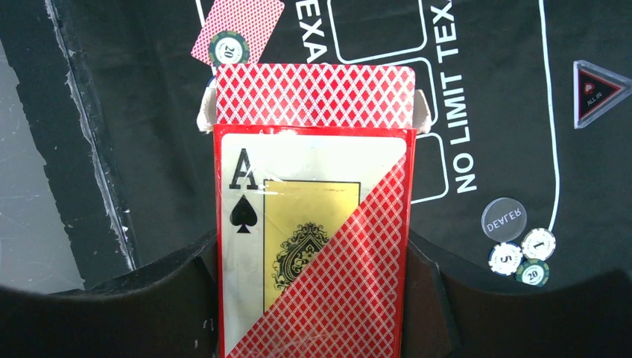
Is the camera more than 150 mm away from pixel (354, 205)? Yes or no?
no

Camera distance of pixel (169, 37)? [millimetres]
317 mm

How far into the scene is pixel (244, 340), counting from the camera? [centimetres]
10.7 cm

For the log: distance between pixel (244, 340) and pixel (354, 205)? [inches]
2.3 in

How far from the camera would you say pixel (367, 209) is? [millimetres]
104 mm

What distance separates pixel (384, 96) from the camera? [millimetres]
103 mm

